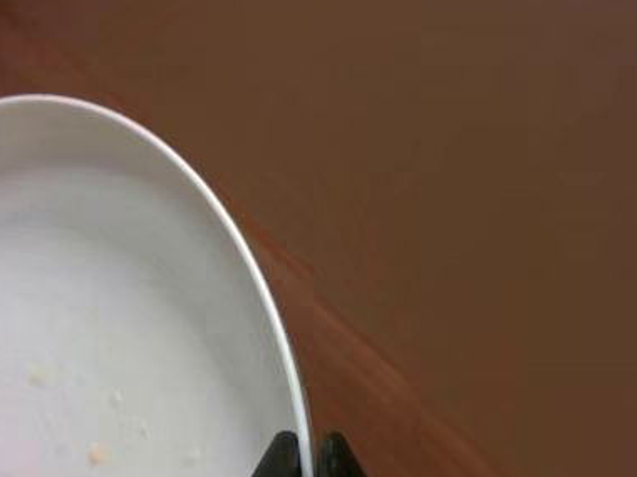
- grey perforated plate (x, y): No grey perforated plate in view
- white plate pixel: (31, 377)
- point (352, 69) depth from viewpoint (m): 0.40
